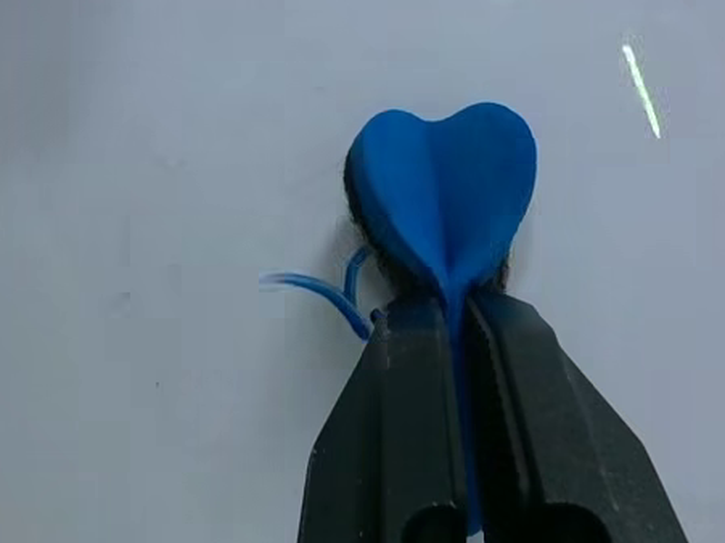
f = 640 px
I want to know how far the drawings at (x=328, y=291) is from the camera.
121mm.
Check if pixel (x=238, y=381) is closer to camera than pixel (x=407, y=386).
No.
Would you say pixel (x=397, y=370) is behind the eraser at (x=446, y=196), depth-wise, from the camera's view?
No.
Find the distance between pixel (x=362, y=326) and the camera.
119mm.
